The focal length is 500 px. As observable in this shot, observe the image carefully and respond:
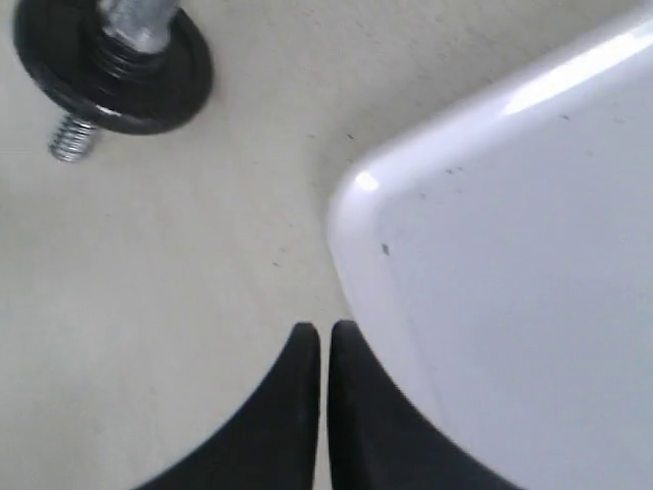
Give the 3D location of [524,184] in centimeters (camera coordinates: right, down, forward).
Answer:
(7.6, -1.5, 19.1)

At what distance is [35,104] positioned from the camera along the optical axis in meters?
0.355

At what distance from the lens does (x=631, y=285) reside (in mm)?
170

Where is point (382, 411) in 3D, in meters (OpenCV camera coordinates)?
(0.009, 0.029, 0.079)

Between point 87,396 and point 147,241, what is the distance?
0.306 feet

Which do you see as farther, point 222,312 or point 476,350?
point 222,312

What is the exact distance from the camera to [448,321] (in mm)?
195

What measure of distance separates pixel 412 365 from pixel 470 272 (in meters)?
0.044

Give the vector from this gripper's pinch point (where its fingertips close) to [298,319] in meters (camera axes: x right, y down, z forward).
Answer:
(-0.011, 0.011, 0.107)

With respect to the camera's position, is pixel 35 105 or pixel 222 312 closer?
pixel 222 312

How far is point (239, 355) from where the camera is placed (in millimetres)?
239

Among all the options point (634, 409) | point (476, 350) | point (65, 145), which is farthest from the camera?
point (65, 145)

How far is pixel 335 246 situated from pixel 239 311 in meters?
0.062

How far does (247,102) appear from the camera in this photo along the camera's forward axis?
264 mm

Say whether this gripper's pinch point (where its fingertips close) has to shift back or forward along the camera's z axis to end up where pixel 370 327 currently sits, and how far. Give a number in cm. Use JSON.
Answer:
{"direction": "forward", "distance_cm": 8.8}

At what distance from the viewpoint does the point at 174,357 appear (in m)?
0.257

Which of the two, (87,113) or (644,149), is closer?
(644,149)

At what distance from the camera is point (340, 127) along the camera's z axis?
23.4 centimetres

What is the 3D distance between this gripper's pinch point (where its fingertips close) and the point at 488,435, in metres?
0.097

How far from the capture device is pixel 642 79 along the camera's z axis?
179mm

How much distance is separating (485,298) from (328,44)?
0.463ft

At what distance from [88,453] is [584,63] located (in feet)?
0.995

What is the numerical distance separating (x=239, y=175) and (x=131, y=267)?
3.35 inches

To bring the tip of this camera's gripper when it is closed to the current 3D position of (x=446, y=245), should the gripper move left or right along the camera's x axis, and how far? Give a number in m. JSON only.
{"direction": "right", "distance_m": 0.049}

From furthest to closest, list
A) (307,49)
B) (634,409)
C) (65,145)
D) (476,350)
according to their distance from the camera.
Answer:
(65,145)
(307,49)
(476,350)
(634,409)

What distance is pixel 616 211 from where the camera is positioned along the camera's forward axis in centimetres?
17.5

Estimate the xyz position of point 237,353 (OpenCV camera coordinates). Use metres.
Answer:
(-0.042, 0.062, 0.240)
